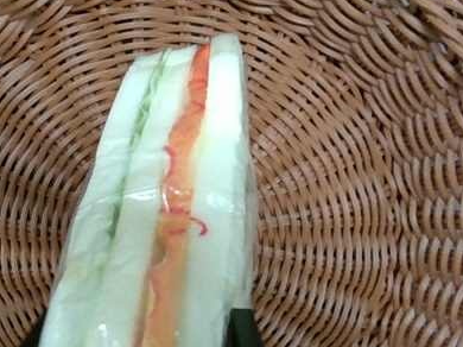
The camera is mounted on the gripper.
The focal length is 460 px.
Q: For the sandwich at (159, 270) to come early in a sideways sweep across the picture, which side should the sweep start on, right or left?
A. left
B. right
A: A
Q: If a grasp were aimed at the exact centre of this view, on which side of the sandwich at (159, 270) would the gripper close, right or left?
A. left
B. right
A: B
